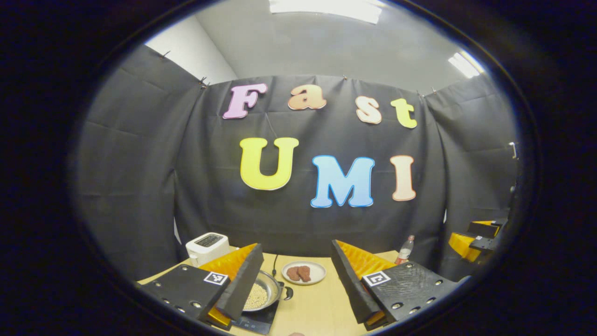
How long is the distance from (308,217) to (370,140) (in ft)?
2.046

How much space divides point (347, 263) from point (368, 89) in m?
1.153

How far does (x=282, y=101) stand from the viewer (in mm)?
852

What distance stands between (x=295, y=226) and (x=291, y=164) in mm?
388

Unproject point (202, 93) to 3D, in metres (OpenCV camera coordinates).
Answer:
(-0.786, -0.723, 0.878)

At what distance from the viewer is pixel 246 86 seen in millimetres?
872

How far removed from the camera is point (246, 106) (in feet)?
2.826

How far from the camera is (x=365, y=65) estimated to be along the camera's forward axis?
141.1 centimetres

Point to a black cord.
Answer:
(274, 272)

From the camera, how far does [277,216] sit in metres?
0.786

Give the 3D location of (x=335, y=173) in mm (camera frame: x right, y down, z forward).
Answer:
(200, 20, 792)

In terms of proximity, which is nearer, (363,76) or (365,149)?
(365,149)

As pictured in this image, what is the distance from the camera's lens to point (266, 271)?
1.824 ft

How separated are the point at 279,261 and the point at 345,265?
30.20 inches

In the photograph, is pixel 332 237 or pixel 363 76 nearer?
pixel 332 237

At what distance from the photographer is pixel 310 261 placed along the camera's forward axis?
2.257 ft

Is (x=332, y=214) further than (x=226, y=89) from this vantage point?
No

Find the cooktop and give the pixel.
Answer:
[258, 318]

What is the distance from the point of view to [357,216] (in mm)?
769
